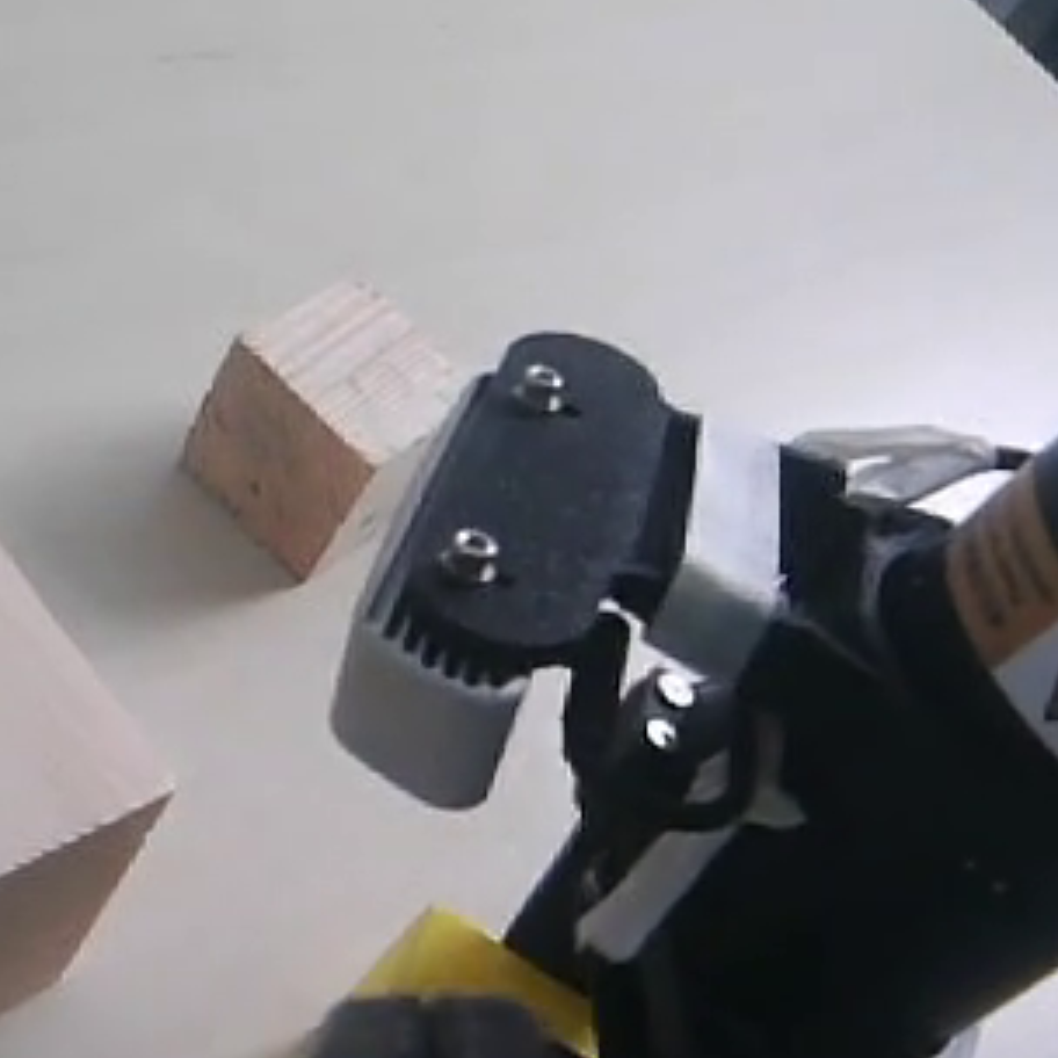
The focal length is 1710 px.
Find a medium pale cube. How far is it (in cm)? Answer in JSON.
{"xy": [318, 415], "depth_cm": 41.8}
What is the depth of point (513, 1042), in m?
0.11
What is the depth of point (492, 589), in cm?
22.7
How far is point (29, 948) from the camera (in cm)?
32.1
